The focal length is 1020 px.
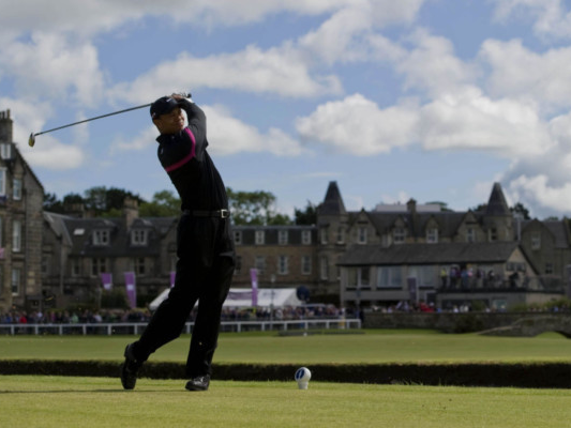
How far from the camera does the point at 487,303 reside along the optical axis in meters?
70.0

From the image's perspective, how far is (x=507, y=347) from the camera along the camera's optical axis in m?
30.7

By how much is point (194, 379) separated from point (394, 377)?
539 centimetres

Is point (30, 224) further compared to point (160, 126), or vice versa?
point (30, 224)

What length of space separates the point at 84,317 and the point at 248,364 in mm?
44822

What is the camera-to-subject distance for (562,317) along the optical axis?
46.9 meters

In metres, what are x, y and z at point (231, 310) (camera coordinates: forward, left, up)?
(68.36, 3.60, -6.52)

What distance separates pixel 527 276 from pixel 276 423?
71.1 metres

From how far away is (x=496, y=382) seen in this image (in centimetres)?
1441

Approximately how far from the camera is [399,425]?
21.6 ft

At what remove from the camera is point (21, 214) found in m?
73.9

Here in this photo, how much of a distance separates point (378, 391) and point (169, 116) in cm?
340

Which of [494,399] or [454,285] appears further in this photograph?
[454,285]

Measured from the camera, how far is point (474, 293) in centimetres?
7084

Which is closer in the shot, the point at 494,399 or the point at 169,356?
the point at 494,399

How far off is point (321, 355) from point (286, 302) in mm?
43467

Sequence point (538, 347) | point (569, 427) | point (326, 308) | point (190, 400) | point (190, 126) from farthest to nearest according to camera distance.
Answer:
point (326, 308)
point (538, 347)
point (190, 126)
point (190, 400)
point (569, 427)

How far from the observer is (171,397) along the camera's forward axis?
331 inches

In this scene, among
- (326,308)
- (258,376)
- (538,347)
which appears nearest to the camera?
(258,376)

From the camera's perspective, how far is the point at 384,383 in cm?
1416

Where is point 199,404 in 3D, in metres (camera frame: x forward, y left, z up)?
(7.68, 0.65, -1.44)

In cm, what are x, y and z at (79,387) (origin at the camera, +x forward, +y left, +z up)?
(978, 197, -167)

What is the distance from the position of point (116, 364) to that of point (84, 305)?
198ft
